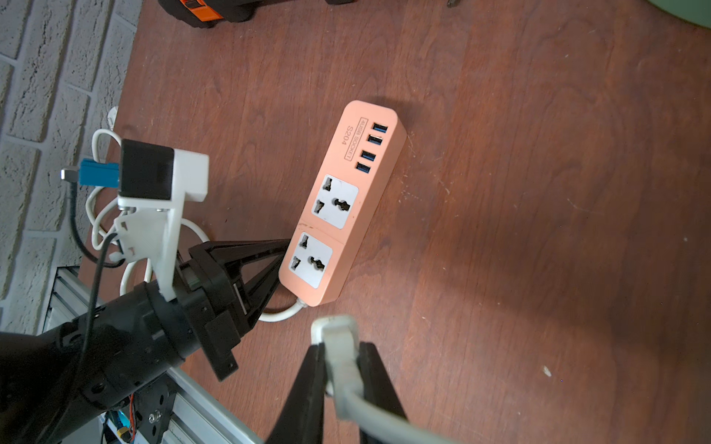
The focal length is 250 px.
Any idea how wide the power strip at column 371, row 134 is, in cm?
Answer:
That'd be about 5.5 cm.
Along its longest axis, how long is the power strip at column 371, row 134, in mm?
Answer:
Looks like 158 mm.
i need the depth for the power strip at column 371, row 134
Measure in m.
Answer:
It's about 0.196 m away.
